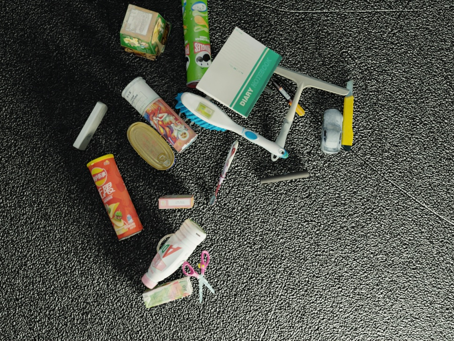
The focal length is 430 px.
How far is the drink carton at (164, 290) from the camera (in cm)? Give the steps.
Edge pixels: (143, 300), (191, 284)
True size parallel to the image plane ≈ 13.1 cm
Size in pixels = sqrt((191 - 143)^2 + (300 - 284)^2) = 51 px
Distance from the camera = focal length * true size / size in pixels = 430 * 13.1 / 51 = 110.5 cm
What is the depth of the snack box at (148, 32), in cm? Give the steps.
Edge pixels: (121, 25), (167, 40)
True size parallel to the image plane ≈ 12.3 cm
Size in pixels = sqrt((167 - 121)^2 + (40 - 25)^2) = 48 px
Distance from the camera = focal length * true size / size in pixels = 430 * 12.3 / 48 = 110.2 cm
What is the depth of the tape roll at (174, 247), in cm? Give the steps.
Edge pixels: (157, 247), (191, 247)
True size parallel to the image plane ≈ 8.9 cm
Size in pixels = 191 - 157 = 34 px
Distance from the camera = focal length * true size / size in pixels = 430 * 8.9 / 34 = 112.6 cm
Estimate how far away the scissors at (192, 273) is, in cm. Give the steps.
Edge pixels: (182, 264), (202, 300)
True size parallel to the image plane ≈ 10.6 cm
Size in pixels = sqrt((202 - 182)^2 + (300 - 264)^2) = 41 px
Distance from the camera = focal length * true size / size in pixels = 430 * 10.6 / 41 = 111.2 cm
